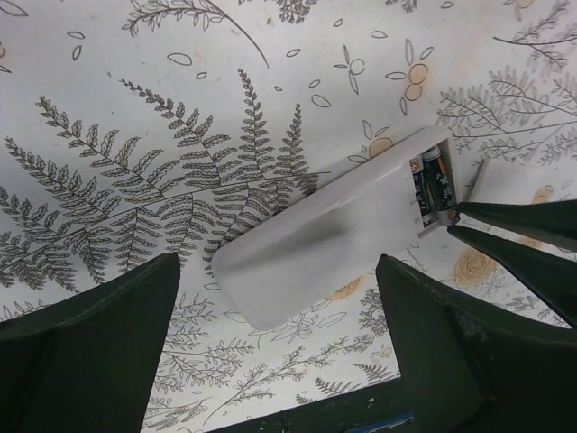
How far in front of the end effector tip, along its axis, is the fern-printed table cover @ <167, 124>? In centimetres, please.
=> 3.6
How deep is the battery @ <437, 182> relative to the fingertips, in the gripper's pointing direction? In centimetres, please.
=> 4.5
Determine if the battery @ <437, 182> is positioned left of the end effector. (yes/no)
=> no
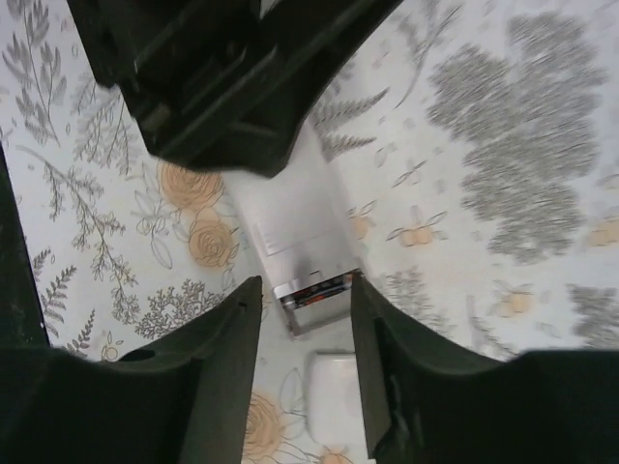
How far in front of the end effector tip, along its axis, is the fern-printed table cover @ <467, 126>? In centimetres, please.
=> 9.5
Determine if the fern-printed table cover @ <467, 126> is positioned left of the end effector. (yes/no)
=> no
